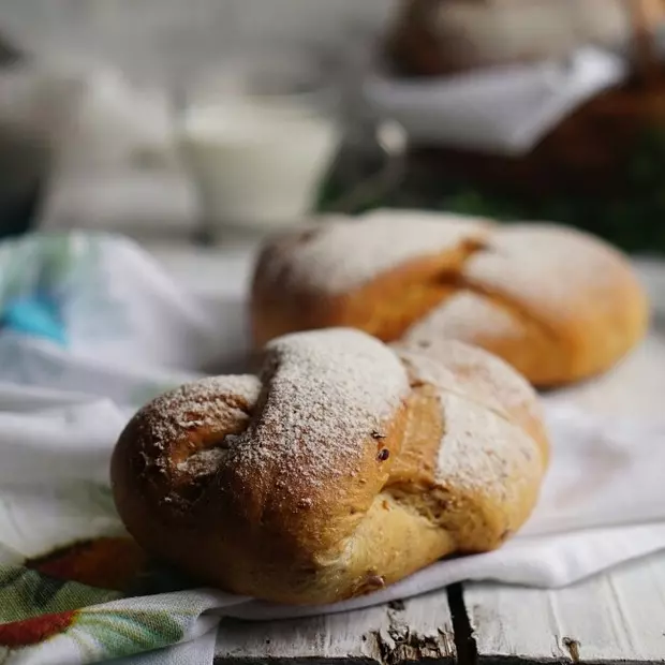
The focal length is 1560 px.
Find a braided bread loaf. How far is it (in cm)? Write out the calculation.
Position in the image: (330, 468)
Opposite edges: (115, 497), (546, 439)
Apparent size = sqrt((546 - 115)^2 + (497 - 439)^2) = 435 px
Actual size: about 15.5 cm
Distance = focal length * actual size / apparent size = 1560 * 15.5 / 435 = 55.6 cm
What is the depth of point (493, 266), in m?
0.741
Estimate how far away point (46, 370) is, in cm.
69.5
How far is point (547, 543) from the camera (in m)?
0.581
